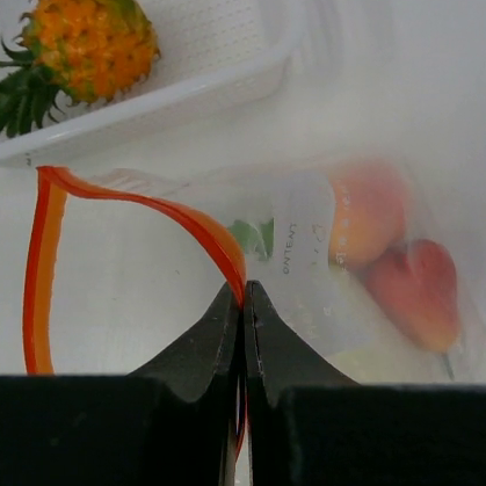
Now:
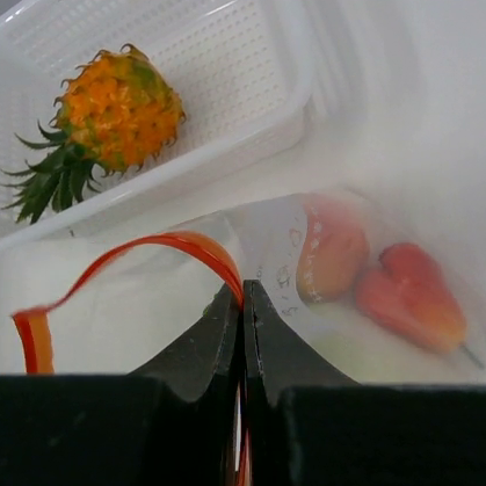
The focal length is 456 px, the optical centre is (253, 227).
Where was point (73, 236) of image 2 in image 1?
[30, 164]
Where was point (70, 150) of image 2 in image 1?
[35, 72]
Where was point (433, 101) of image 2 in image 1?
[404, 69]
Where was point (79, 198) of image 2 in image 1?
[39, 125]
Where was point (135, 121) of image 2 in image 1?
[110, 50]
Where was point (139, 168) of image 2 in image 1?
[107, 101]
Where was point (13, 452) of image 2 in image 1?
on the gripper
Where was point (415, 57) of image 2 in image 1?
[392, 24]
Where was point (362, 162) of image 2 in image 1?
[333, 120]
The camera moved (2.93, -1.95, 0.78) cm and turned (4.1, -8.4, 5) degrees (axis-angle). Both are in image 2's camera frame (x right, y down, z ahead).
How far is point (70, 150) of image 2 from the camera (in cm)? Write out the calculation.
In image 1: (35, 72)
Lens distortion: small
Corrected for the turn = (35, 72) rotated by (-4.1, 8.4, -5) degrees = (105, 130)
Parallax in x = 105 - 70 = 35 px
Pixels from centre = 105 - 253 = -148 px
Depth = (focal length * move right - pixels from centre * move ahead) / parallax = (456 * 2.93 - (-148) * 0.78) / 35 = (1336.08 - (-115.44)) / 35 = 1451.52 / 35 = 41.5 cm
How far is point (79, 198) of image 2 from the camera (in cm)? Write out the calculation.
In image 1: (39, 125)
Lens distortion: small
Corrected for the turn = (39, 125) rotated by (-4.1, 8.4, -5) degrees = (112, 178)
Parallax in x = 112 - 79 = 33 px
Pixels from centre = 112 - 253 = -141 px
Depth = (focal length * move right - pixels from centre * move ahead) / parallax = (456 * 2.93 - (-141) * 0.78) / 33 = (1336.08 - (-109.98)) / 33 = 1446.06 / 33 = 43.8 cm
